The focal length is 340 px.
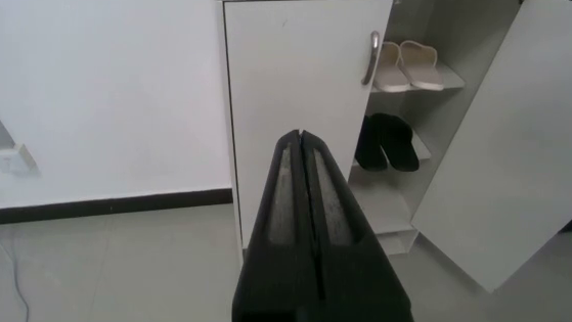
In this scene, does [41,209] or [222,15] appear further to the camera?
[41,209]

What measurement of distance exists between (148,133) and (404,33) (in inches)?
26.01

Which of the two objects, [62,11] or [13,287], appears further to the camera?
[13,287]

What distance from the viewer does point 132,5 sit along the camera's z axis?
0.62 meters

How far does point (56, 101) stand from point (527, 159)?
94.8 centimetres

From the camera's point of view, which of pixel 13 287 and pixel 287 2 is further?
pixel 13 287

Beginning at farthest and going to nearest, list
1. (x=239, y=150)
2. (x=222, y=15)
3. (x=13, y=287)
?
(x=13, y=287)
(x=239, y=150)
(x=222, y=15)

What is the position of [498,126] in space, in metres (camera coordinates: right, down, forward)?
(0.386, -0.063, 0.622)

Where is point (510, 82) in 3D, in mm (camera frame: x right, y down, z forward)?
(378, -133, 578)

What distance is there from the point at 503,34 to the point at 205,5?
53.5cm

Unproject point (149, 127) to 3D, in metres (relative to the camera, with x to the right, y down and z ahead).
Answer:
(-0.337, -0.083, 0.816)

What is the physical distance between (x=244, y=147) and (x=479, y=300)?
2.629 ft

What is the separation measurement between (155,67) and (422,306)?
884 millimetres

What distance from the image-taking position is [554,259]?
1.03 m

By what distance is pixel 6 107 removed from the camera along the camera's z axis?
70.7 cm

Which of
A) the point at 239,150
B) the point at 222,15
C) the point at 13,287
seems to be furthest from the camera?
the point at 13,287

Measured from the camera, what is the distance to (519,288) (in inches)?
37.66

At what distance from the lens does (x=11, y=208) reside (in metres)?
0.91

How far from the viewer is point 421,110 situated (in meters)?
0.83

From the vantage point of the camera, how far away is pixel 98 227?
96.0 cm

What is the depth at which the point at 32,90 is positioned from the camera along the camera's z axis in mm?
691

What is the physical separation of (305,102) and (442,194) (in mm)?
447

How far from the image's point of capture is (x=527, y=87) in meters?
0.56
